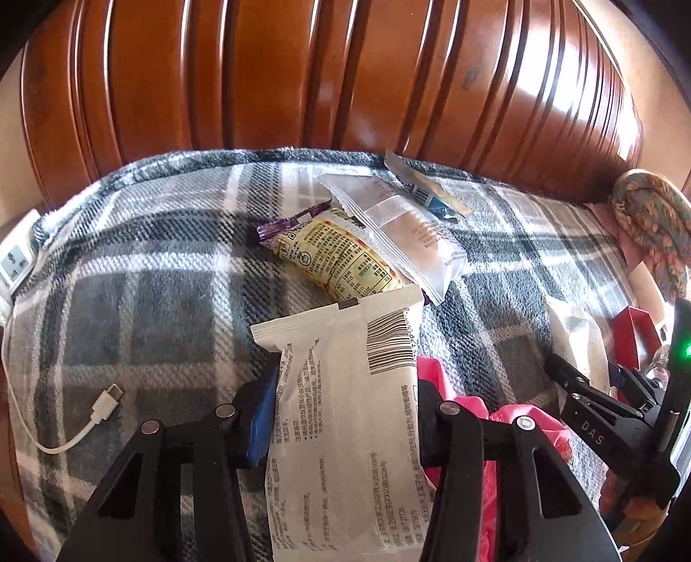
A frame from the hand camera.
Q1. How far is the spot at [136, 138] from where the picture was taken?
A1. about 18.9cm

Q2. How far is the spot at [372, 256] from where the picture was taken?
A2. about 16.5cm

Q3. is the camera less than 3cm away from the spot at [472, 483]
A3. no

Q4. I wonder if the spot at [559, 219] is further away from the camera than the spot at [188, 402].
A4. yes

